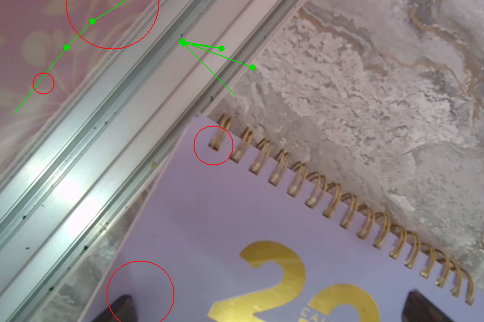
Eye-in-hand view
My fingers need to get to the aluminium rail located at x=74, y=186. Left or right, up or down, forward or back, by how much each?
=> Left by 4.2 inches, up by 0.2 inches and forward by 2.5 inches.
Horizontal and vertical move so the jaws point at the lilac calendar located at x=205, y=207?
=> Left by 1.0 inches and up by 1.0 inches.
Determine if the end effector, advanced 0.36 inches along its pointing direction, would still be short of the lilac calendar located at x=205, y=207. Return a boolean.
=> True
